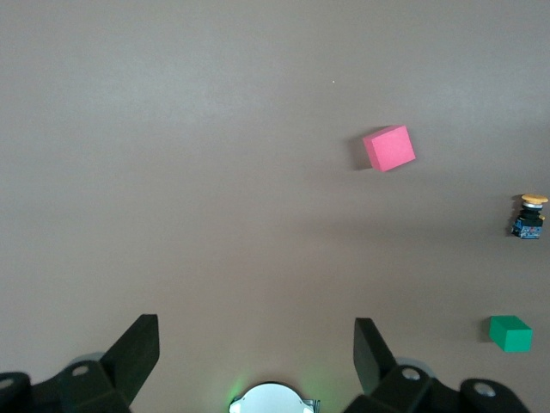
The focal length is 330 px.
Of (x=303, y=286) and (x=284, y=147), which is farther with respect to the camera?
(x=303, y=286)

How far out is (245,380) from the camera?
73.3cm

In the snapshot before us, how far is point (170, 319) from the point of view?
27.49 inches

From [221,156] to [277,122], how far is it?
119mm

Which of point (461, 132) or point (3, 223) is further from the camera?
point (3, 223)

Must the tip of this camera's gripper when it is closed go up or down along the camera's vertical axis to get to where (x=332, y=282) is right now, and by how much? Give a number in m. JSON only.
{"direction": "down", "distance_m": 0.084}

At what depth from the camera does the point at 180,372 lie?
0.730 metres

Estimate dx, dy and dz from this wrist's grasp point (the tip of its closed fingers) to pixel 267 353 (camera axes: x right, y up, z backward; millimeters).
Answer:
(-11, -245, -550)

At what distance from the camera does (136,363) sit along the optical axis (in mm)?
127

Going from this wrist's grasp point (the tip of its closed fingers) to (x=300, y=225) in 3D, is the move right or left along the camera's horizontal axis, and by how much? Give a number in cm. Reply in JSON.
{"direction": "right", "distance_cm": 5.4}

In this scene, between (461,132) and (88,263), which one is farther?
(88,263)

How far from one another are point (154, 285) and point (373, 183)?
48.1 centimetres

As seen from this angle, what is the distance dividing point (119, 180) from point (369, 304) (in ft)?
1.804

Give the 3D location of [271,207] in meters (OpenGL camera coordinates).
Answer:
(-0.012, 0.005, -0.637)

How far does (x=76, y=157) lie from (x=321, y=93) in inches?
18.41

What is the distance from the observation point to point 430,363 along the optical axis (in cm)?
71.5

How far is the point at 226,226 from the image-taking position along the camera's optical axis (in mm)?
647

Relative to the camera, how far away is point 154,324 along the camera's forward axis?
14.6cm

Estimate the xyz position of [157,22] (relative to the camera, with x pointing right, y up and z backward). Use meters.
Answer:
(-0.204, 0.318, -0.561)

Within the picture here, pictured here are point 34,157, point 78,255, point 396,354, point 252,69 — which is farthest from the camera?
point 396,354

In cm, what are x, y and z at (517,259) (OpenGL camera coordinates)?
(47.7, -9.8, -65.5)

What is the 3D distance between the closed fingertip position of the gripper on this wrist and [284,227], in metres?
0.483

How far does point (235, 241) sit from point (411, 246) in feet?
1.134

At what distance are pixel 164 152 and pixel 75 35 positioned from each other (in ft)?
0.798

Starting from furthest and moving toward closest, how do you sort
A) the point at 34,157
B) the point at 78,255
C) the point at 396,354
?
the point at 396,354, the point at 78,255, the point at 34,157

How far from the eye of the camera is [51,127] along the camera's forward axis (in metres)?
0.606

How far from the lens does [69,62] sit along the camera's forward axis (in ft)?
1.898
